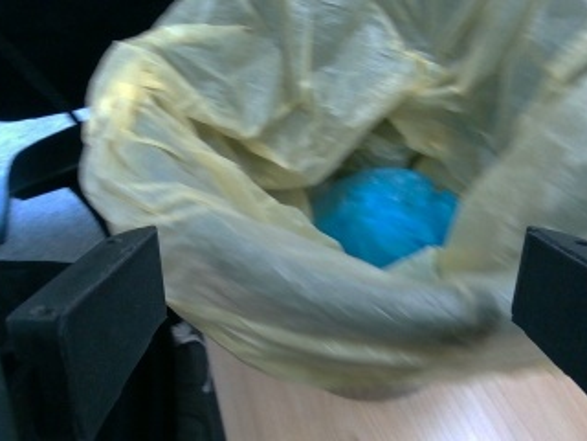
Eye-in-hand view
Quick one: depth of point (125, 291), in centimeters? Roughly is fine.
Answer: That's 8 centimeters.
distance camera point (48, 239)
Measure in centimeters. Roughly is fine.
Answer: Roughly 125 centimeters from the viewpoint.
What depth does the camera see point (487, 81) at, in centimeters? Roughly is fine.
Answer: Looks like 27 centimeters.
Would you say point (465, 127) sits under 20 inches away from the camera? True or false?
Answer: True.
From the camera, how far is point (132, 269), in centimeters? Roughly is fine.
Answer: 8 centimeters or so.
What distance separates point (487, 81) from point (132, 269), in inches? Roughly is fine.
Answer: Straight line: 11 inches.
